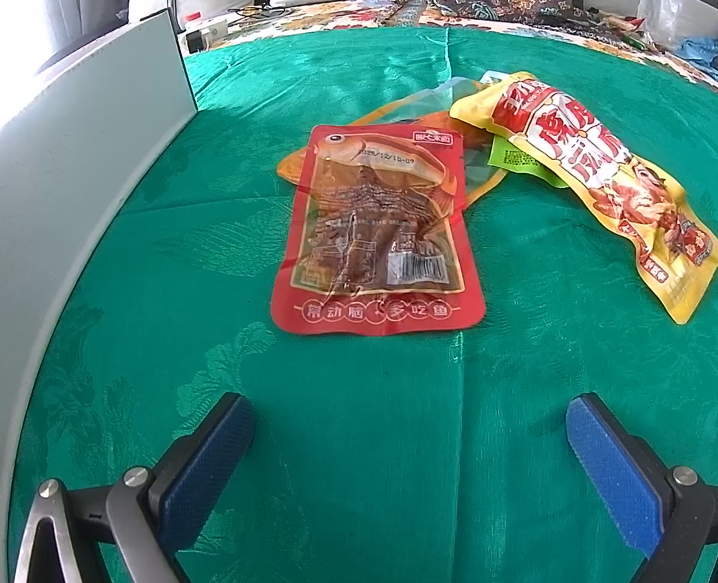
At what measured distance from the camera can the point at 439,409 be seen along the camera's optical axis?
11.0cm

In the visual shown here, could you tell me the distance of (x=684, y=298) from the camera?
0.367 feet

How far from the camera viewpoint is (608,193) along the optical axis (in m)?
0.134

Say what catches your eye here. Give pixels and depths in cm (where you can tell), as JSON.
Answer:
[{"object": "pale grey box wall", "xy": [44, 191]}, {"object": "green cloth", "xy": [403, 448], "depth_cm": 10.4}, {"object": "orange-edged clear packet", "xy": [433, 110]}, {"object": "green packet", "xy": [514, 159], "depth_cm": 16.4}, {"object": "yellow snack packet", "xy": [601, 179], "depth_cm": 13.4}, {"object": "red fish snack packet", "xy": [376, 233], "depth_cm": 14.2}]

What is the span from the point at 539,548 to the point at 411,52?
0.376 m

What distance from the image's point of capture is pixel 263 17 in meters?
0.809

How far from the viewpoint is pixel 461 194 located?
15.2 cm

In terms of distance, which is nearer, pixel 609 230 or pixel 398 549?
pixel 398 549

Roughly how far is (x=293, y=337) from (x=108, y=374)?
89 mm

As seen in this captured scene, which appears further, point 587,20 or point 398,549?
point 587,20

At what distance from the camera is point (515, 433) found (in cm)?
10.1

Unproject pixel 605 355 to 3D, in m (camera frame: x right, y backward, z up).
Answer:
(0.089, -0.110, -0.024)

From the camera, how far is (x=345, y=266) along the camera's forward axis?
0.137 metres

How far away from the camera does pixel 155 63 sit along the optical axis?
7.86 inches

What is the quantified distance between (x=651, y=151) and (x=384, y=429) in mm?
252

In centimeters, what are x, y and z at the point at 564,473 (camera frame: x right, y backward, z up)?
(6.1, -9.1, -5.7)

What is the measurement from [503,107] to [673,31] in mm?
1224
